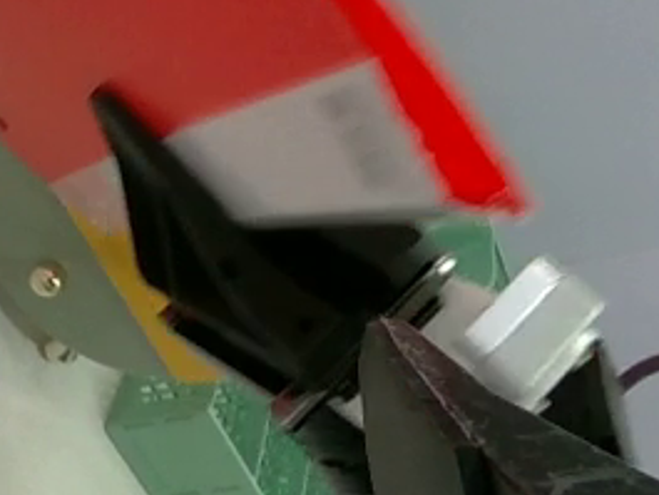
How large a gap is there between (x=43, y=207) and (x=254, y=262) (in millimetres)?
289

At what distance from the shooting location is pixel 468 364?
0.893 feet

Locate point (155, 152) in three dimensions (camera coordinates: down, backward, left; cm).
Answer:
(-3.2, -32.3, 5.8)

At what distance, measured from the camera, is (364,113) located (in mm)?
233

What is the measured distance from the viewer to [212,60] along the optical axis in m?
0.262

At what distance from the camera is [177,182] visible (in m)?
0.321

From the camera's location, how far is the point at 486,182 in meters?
0.220

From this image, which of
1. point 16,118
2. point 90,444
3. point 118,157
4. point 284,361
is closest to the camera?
point 284,361

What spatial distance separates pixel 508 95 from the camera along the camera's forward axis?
90.9cm

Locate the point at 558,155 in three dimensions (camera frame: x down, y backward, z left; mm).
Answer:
(-91, -995, -223)

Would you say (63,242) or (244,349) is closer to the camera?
(244,349)

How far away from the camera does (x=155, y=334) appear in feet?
2.019

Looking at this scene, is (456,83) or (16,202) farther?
(456,83)

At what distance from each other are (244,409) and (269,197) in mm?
536

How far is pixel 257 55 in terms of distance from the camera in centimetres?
24.6

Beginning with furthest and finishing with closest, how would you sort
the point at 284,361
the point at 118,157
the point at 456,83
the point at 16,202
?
the point at 456,83, the point at 16,202, the point at 118,157, the point at 284,361

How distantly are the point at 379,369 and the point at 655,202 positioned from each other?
3.270 ft

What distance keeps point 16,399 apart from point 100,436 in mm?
102

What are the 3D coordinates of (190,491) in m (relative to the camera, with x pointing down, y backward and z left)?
(0.189, -0.753, 0.109)

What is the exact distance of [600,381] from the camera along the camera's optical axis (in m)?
0.351

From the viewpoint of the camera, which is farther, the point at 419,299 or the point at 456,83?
the point at 456,83

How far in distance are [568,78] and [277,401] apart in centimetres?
65.1

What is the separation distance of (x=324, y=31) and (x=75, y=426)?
532 mm
